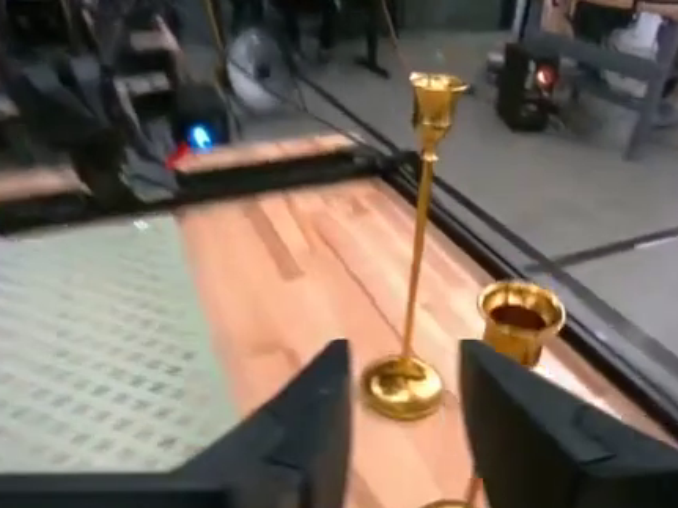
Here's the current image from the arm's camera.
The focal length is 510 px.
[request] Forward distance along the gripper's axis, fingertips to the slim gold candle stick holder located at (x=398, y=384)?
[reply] Something like 25.6 centimeters.
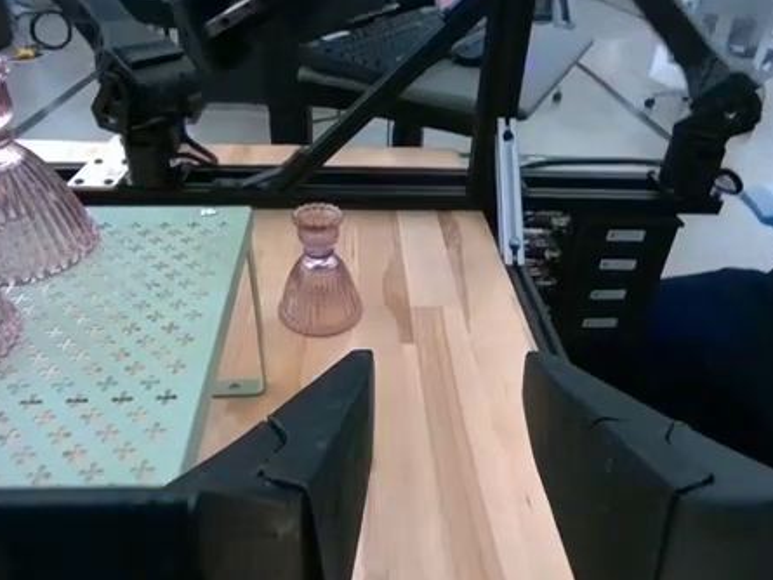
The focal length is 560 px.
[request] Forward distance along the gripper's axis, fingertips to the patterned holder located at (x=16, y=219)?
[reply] Something like 15.5 centimeters.
